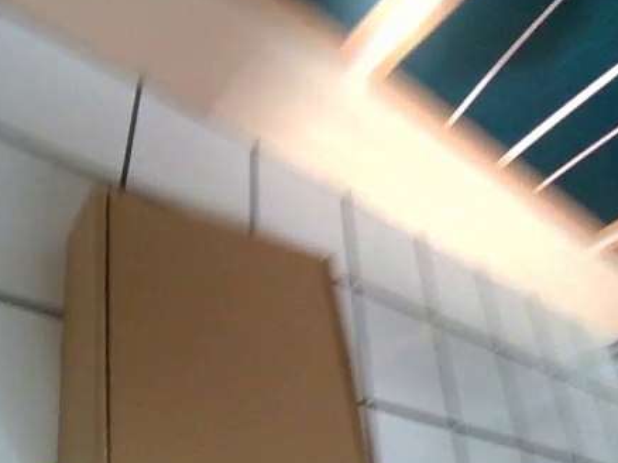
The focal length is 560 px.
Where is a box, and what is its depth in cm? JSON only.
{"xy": [209, 414], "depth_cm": 25.3}
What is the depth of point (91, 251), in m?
0.261
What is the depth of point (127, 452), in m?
0.222
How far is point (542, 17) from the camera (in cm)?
36.8
